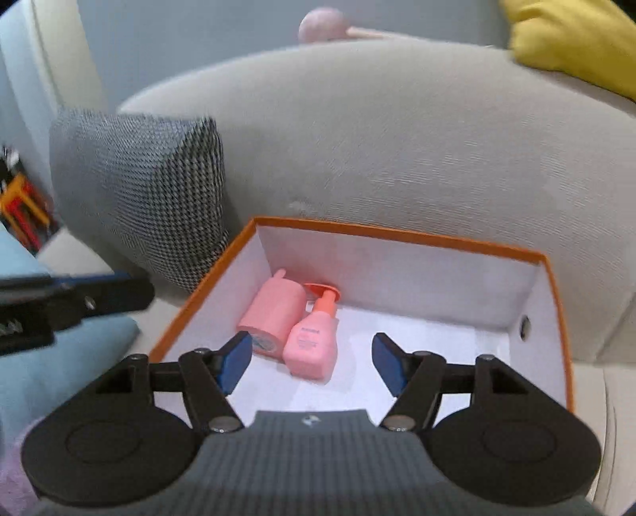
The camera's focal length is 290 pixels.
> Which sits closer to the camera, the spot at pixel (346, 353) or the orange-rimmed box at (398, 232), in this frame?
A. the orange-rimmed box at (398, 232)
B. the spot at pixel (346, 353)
A
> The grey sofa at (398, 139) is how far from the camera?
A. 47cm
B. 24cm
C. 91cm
B
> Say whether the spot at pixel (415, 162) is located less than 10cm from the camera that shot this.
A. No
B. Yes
A
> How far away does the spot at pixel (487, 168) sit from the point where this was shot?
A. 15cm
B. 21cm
B
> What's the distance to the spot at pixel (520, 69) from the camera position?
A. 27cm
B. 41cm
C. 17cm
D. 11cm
C
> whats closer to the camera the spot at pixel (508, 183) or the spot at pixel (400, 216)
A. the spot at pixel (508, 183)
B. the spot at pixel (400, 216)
A
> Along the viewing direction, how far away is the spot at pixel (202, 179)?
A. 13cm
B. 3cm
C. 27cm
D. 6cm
C
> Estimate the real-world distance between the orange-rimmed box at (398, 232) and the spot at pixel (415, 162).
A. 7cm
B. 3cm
A
